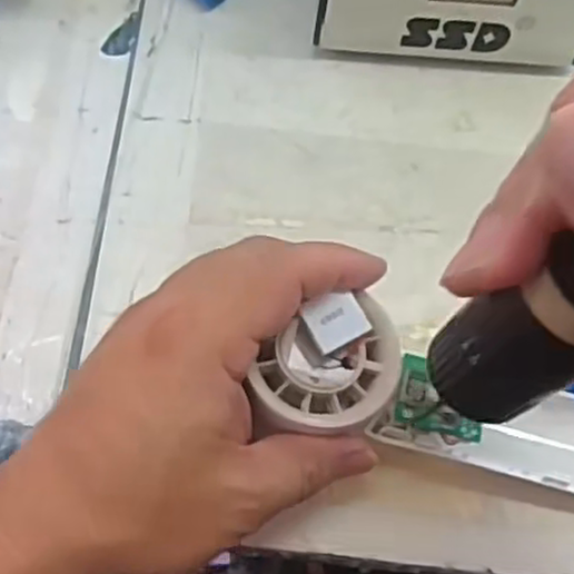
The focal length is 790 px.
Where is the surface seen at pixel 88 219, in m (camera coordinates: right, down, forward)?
(-0.093, -0.031, 0.361)

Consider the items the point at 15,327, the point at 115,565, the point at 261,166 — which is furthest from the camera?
the point at 261,166

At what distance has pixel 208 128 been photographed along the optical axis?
0.385m

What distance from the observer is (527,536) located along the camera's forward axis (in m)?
0.314

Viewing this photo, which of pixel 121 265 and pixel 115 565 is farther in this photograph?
pixel 121 265

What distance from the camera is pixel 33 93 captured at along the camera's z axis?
0.387 metres

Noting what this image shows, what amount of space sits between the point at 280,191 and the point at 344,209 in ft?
0.100

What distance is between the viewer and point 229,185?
14.71 inches

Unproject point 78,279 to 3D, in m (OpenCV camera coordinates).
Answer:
(-0.094, -0.003, 0.348)

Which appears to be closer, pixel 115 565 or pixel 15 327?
pixel 115 565

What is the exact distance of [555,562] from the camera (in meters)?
0.311

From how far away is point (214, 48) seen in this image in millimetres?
405

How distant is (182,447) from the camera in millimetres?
241

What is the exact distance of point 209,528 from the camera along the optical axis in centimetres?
25.0

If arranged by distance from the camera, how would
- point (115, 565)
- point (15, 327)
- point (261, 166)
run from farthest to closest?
1. point (261, 166)
2. point (15, 327)
3. point (115, 565)

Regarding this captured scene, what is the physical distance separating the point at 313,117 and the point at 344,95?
20mm

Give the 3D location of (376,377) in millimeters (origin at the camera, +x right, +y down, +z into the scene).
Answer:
(31, 33, 290)

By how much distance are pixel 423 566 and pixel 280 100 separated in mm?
224

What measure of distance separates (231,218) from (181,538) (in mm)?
165

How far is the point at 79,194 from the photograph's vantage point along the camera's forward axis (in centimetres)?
36.6

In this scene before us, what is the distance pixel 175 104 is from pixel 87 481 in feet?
0.696

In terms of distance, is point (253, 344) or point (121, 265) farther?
point (121, 265)
